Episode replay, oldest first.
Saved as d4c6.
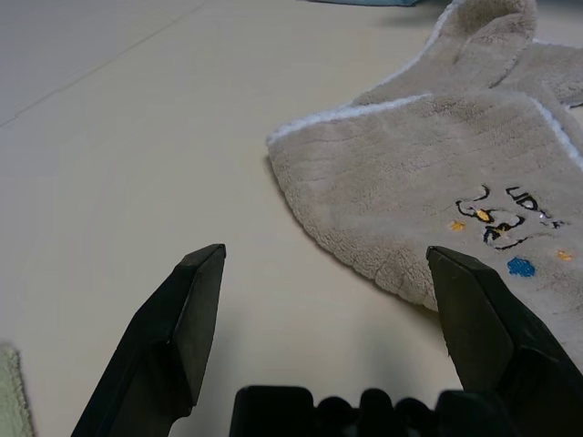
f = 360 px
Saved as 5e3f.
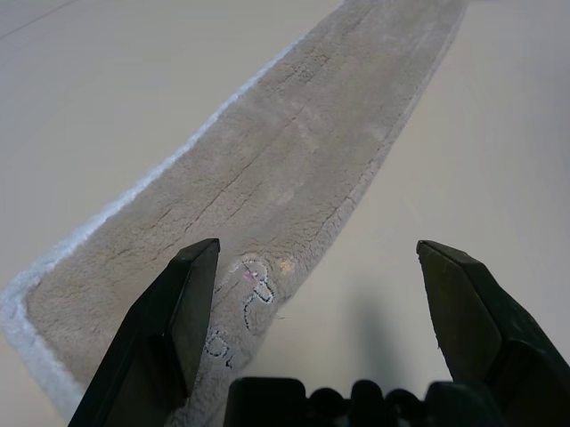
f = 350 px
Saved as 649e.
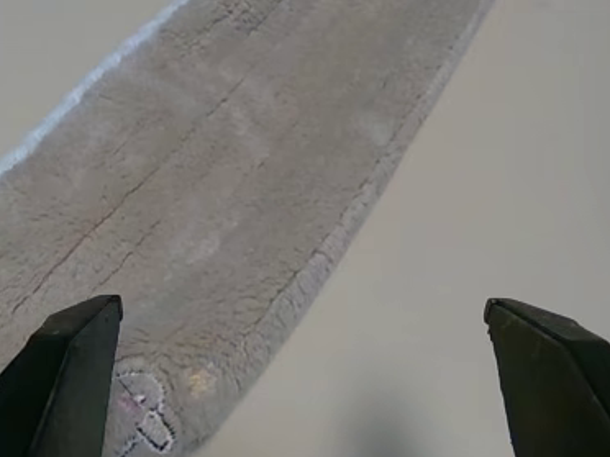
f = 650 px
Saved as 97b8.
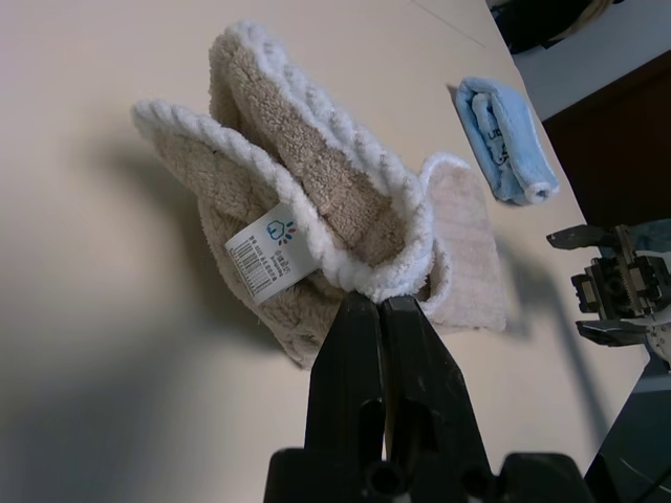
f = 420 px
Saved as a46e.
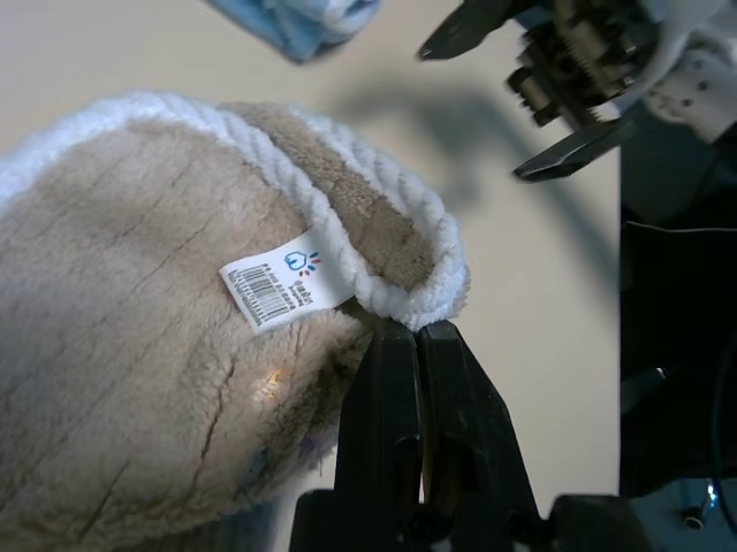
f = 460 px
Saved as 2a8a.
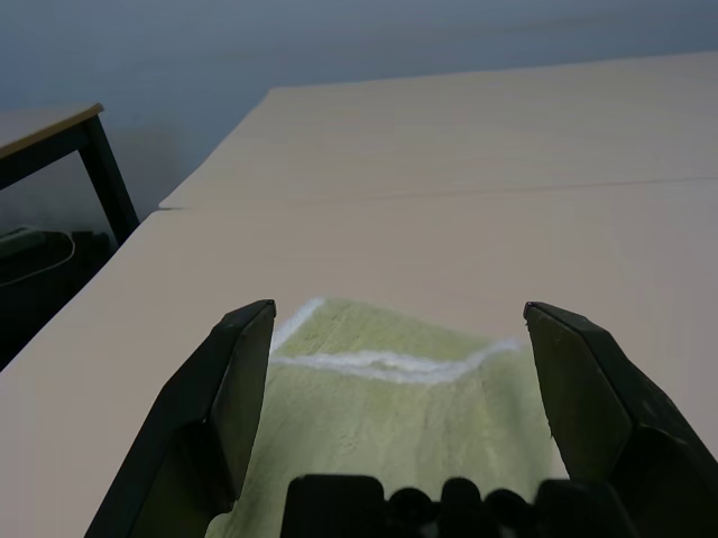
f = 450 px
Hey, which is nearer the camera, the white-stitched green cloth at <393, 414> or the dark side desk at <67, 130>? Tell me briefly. That's the white-stitched green cloth.
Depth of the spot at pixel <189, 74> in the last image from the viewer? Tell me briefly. Looks like 118.6 cm.
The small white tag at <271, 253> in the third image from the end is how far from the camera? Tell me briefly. 13.3 cm.
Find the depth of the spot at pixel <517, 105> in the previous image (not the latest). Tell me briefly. That's 43.5 cm.
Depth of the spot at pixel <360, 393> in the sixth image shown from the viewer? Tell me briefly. Depth: 19.9 cm.
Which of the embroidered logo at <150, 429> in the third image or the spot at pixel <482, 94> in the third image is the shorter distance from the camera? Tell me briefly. It's the embroidered logo at <150, 429> in the third image.
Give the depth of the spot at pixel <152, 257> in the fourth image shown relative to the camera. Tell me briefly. It's roughly 19.4 cm from the lens.
